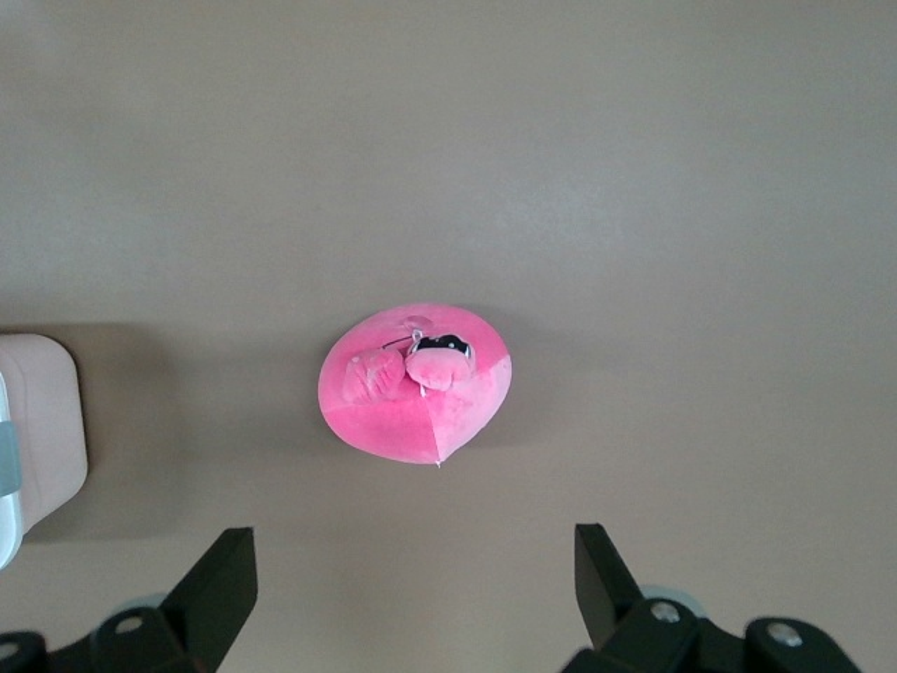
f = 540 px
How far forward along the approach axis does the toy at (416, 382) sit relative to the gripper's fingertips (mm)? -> 287 millimeters.
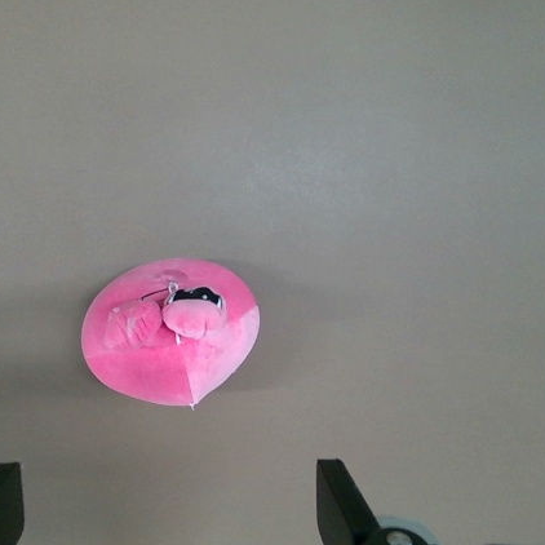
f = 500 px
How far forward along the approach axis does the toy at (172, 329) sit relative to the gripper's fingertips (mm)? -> 289 millimeters.
